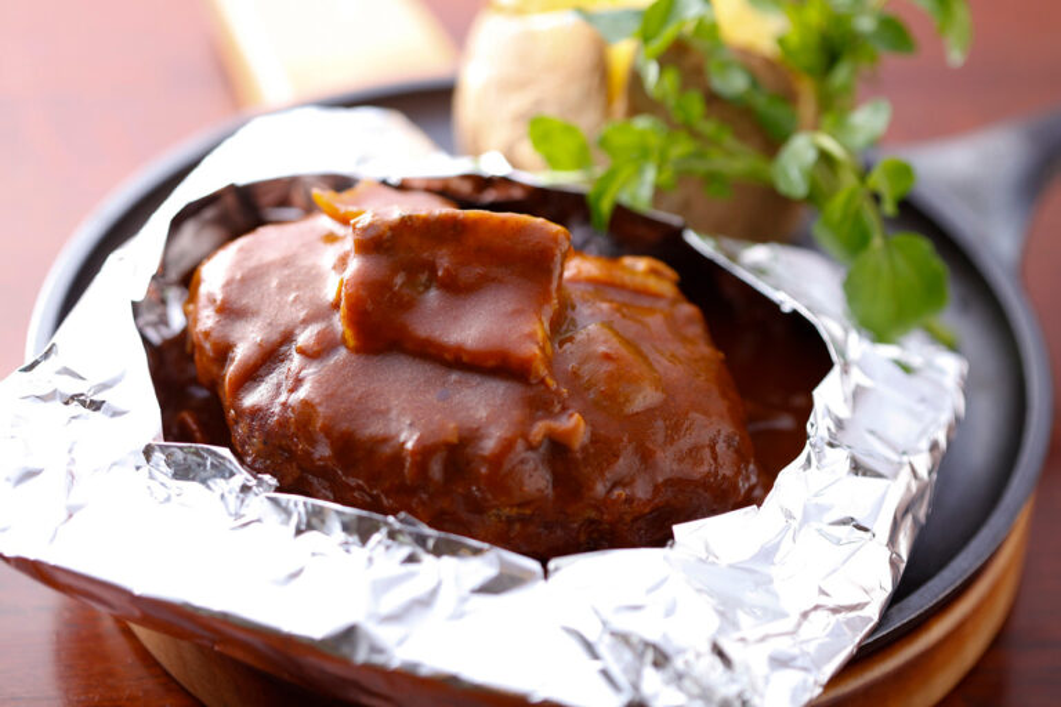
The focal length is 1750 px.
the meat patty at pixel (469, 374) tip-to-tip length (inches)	4.2
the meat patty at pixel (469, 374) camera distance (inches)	12.7
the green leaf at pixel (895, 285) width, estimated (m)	0.023
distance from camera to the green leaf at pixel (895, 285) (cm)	38.2
